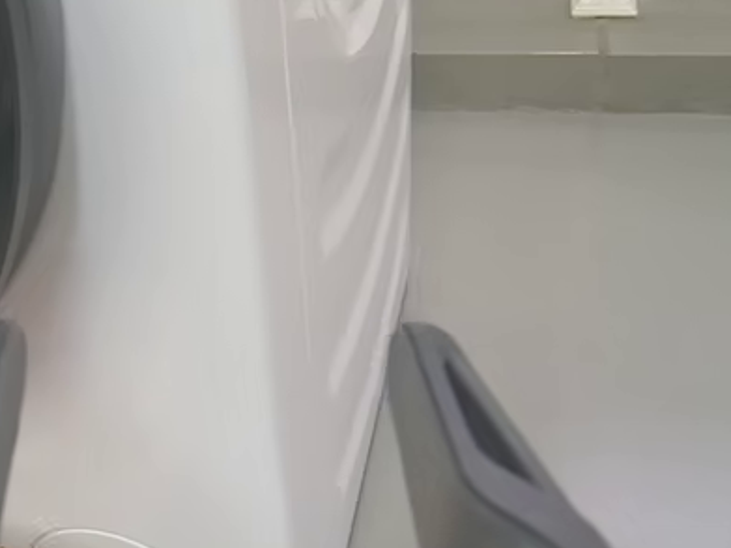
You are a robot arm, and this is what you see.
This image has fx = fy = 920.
Prompt: What distance separates the surface at [309, 94] from the camera?
Response: Approximately 41.1 cm.

Prompt: How much distance separates the camera from the surface at [535, 2]?
Response: 126.1 cm from the camera.

Prompt: farther from camera: the surface at [118, 320] or the surface at [382, 519]?
Response: The surface at [382, 519].

Prompt: how far away is the surface at [610, 141] from the surface at [118, 320]
Response: I'd say 82.1 cm.

Prompt: Is the surface at [64, 83] further back in the scene than the surface at [610, 141]? Answer yes or no.
Response: No.

Prompt: Now find how far the surface at [64, 83] is from the surface at [535, 2].
Response: Somewhere around 103.1 cm.

Prompt: How far is the surface at [488, 131] from where the picture was taken?
Response: 112.5 cm from the camera.

